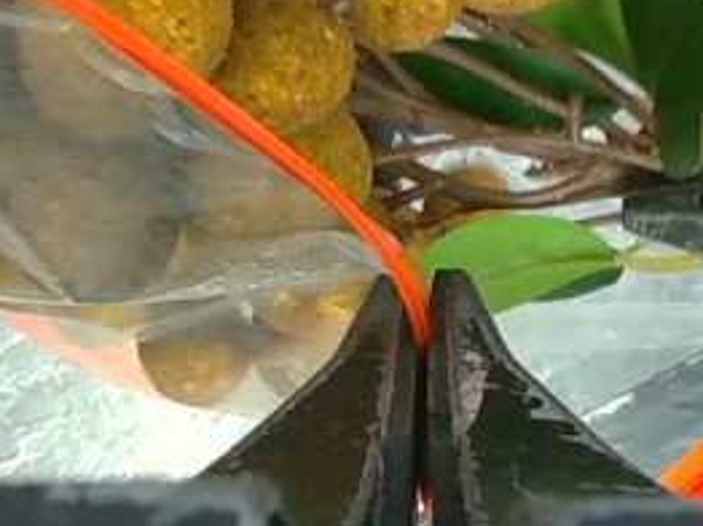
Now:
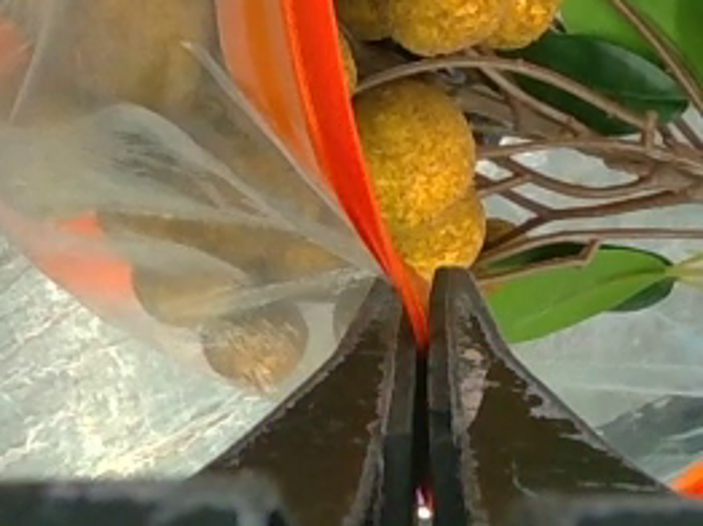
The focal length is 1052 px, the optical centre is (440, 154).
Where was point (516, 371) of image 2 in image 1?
on the gripper
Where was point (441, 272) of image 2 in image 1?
on the gripper
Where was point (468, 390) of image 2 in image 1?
on the gripper
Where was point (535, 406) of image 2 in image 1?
on the gripper
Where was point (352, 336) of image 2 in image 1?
on the gripper
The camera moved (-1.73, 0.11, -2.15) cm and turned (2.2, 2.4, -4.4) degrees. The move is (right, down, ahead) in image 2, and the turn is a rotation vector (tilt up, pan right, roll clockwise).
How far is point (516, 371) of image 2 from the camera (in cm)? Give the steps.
Same point in image 1: it moves with the camera, so can't triangulate
Estimated depth ≈ 10.3 cm
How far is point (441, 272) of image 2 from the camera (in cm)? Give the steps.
Same point in image 1: it moves with the camera, so can't triangulate
Estimated depth ≈ 13.9 cm
